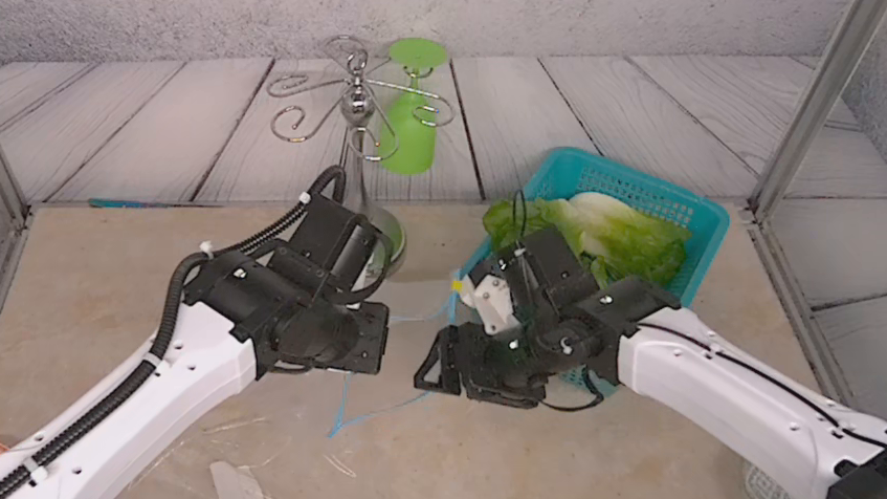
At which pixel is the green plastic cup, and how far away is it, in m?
(407, 130), 1.083 m
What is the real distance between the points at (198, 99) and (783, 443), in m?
0.866
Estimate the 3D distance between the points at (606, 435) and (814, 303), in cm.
43.2
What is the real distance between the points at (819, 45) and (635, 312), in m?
0.691
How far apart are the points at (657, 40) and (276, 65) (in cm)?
51.5
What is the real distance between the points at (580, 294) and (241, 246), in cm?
29.8
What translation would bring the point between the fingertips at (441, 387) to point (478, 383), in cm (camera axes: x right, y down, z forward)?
2.2, -2.0, -10.6
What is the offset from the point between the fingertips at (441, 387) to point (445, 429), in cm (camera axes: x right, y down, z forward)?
2.0, 7.2, 12.9
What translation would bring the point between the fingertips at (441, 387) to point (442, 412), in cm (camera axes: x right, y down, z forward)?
1.9, 5.5, 15.0
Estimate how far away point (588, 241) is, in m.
1.088
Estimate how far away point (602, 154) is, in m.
1.213
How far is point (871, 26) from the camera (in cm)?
100.3
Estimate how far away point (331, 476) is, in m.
0.941
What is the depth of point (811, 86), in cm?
110.2
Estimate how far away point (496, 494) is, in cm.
93.2
